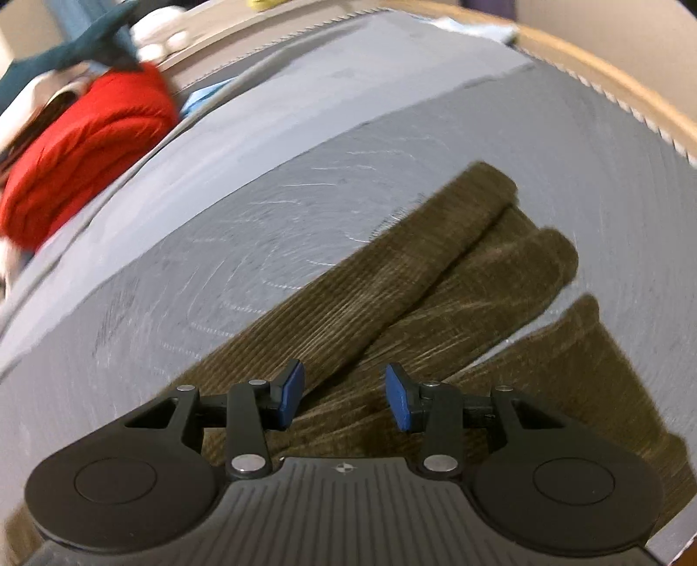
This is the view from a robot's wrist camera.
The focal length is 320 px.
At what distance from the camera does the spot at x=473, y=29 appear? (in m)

It's 0.559 m away.

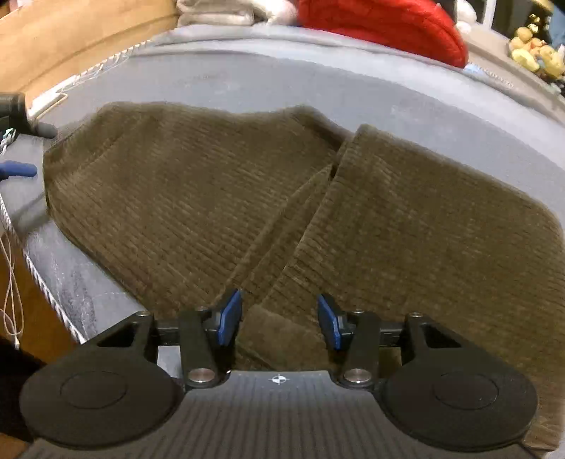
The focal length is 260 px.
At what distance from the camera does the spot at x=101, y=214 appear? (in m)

It's 0.209 m away.

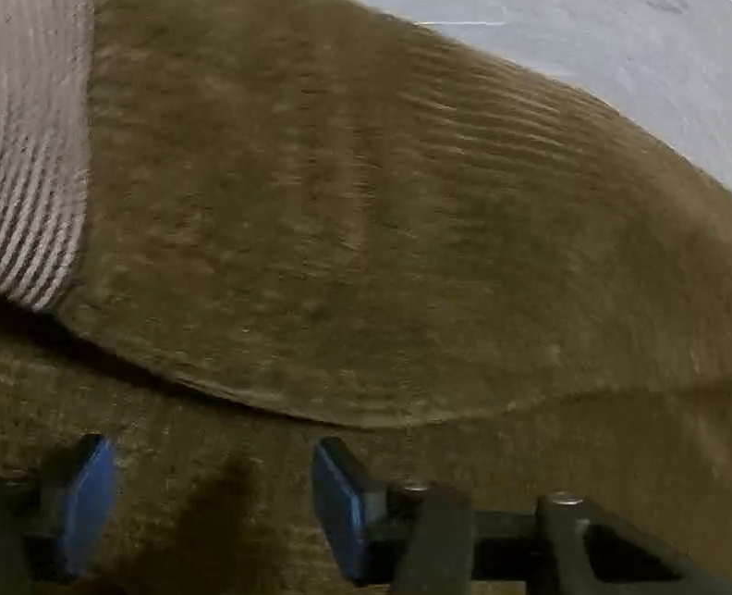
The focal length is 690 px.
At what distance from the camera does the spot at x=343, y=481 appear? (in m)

It's 0.113 m away.

